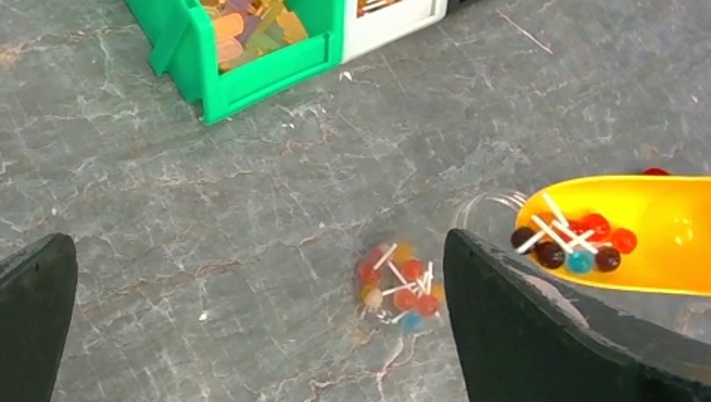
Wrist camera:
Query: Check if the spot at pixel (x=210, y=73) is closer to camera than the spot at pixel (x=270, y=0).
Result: Yep.
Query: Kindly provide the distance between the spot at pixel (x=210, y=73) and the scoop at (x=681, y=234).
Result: Approximately 27.2 centimeters.
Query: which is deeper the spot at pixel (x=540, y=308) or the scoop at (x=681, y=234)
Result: The scoop at (x=681, y=234).
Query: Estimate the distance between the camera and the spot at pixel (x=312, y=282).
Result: Approximately 42.5 centimeters.
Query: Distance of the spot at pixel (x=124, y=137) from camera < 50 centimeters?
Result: Yep.
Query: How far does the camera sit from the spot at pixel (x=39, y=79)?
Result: Approximately 37.2 centimeters.
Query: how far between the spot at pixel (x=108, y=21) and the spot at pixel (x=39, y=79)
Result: Approximately 6.5 centimeters.
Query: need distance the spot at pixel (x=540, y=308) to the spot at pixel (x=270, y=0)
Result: Approximately 39.0 centimeters.
